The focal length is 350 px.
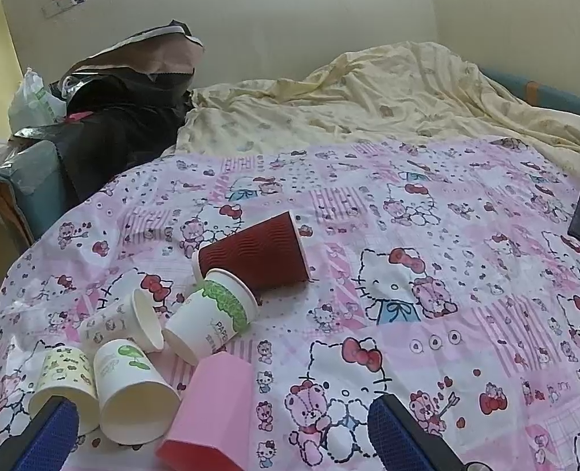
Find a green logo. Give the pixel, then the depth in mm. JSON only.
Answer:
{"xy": [136, 355], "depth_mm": 274}

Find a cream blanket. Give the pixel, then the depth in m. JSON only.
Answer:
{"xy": [380, 94], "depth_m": 1.283}

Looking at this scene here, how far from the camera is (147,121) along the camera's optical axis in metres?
1.106

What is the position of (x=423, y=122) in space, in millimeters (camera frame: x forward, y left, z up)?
(1092, -458, 387)

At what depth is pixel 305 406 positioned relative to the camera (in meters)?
0.285

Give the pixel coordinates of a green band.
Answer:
[230, 297]

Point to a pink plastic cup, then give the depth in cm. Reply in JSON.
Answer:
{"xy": [211, 422], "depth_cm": 21.9}

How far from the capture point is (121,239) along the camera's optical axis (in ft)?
1.805

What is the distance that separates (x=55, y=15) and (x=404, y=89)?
1644 millimetres

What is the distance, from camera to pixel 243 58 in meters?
1.534

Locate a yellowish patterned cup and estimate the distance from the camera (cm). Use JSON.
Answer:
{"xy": [64, 381], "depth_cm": 23.7}

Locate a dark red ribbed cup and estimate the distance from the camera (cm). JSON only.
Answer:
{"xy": [257, 255], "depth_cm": 39.1}

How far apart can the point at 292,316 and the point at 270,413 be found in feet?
0.415

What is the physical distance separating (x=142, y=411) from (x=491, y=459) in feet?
0.978

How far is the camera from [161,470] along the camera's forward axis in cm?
22.8

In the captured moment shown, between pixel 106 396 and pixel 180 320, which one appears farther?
pixel 180 320

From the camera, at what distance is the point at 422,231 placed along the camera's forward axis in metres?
0.501

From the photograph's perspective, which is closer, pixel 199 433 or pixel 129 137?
pixel 199 433

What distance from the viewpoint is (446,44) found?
4.820ft

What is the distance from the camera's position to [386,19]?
149.5cm

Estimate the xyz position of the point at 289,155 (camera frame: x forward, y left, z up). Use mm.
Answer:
(873, -2, 200)

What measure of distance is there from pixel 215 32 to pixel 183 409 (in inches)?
65.59

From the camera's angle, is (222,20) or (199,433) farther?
(222,20)
